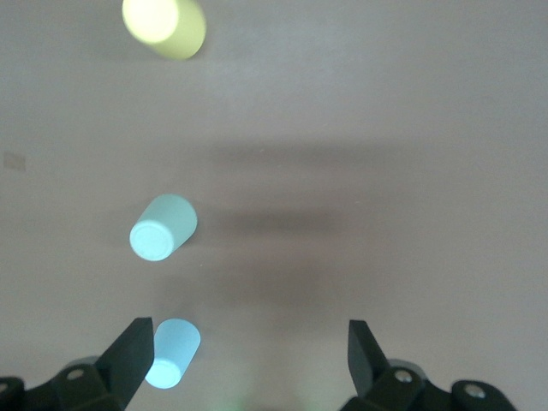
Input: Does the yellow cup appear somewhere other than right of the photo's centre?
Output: yes
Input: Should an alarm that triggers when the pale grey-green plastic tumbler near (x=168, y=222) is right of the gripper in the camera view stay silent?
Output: yes
